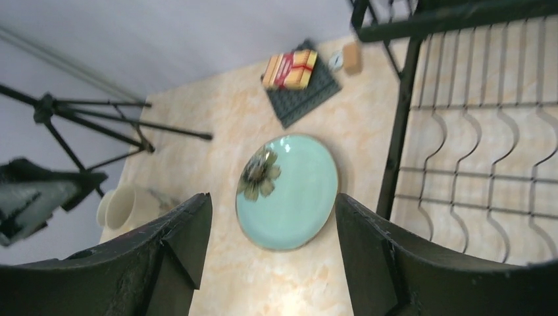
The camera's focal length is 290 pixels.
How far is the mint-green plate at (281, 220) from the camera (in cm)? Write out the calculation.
True size ~ 19.3 cm
Edges: (261, 246), (317, 142)
Apparent size = sqrt((317 - 261)**2 + (246 - 142)**2) = 118 px
Distance = focal length * true size / apparent size = 290 * 19.3 / 118 = 47.4 cm
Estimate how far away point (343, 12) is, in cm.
49.6
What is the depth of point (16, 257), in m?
0.68
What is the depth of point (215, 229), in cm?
55.8
